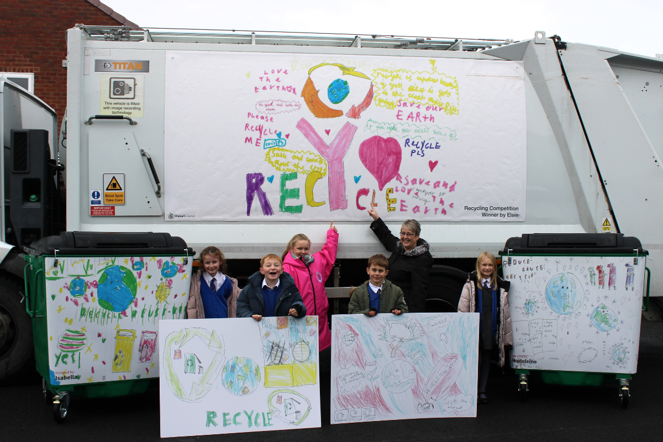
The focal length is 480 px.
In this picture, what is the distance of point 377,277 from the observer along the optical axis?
3637mm

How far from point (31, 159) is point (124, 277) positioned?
1725 mm

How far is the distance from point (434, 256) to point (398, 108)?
138cm

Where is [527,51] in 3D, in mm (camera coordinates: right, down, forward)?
(1852, -1602, 4527)

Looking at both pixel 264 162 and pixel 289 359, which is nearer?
pixel 289 359

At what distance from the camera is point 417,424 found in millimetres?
3482

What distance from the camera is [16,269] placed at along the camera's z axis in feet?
13.1

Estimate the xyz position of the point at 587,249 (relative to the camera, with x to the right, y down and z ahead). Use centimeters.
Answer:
(204, 23, 382)

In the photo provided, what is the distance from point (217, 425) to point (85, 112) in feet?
9.07

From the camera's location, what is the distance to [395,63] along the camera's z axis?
4402 millimetres

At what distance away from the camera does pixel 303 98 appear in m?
4.25

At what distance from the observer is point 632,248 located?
380 centimetres

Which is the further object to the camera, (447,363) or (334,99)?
(334,99)

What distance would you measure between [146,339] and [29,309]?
3.16 ft

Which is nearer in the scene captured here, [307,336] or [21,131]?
[307,336]

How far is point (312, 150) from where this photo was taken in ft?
13.9

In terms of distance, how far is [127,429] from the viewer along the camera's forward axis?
11.0 feet

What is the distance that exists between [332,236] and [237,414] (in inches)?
64.2

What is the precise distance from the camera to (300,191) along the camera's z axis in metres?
4.23

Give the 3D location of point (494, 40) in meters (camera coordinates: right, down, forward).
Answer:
(1.57, -1.74, 4.64)

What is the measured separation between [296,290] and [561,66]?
10.8 ft
